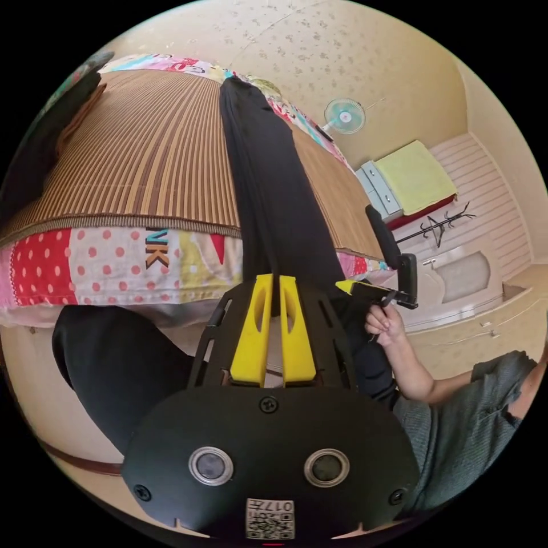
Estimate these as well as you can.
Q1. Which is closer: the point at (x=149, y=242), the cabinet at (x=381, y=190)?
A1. The point at (x=149, y=242) is closest.

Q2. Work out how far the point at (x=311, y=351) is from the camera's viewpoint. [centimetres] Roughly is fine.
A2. I'd say 7 cm.

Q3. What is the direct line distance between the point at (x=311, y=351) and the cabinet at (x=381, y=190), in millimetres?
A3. About 2774 mm, straight-line.

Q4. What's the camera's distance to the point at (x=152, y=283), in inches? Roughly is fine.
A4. 6 in from the camera.

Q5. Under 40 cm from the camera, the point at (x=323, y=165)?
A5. nope

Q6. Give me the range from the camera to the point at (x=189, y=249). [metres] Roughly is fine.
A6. 0.18 m, roughly.

